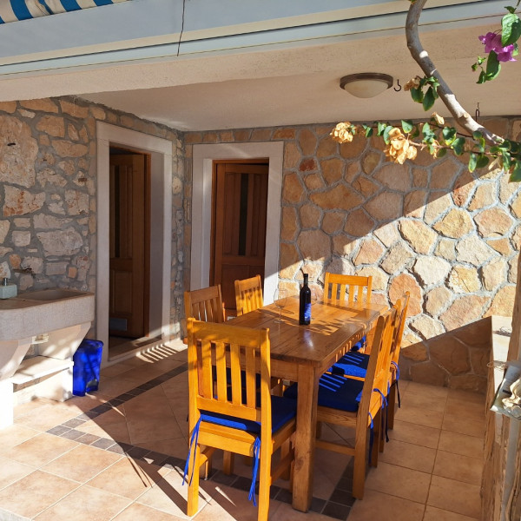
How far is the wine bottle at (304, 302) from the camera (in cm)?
288.7
